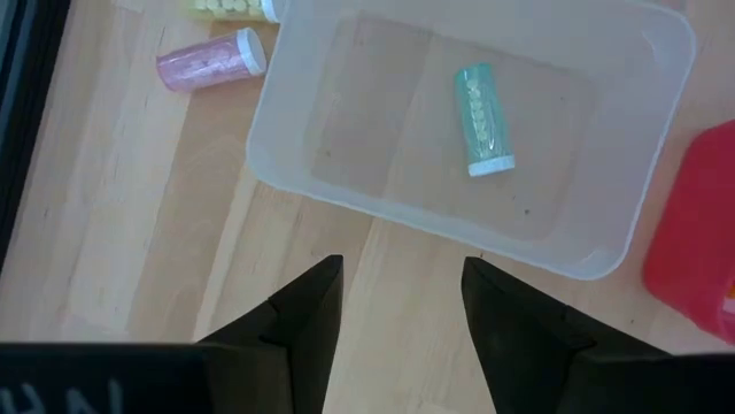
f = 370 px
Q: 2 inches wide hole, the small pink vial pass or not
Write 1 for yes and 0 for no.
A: 1
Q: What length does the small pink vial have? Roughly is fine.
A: 3 inches
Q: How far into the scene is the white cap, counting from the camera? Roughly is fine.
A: 8 inches
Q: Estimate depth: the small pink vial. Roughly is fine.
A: 9 inches
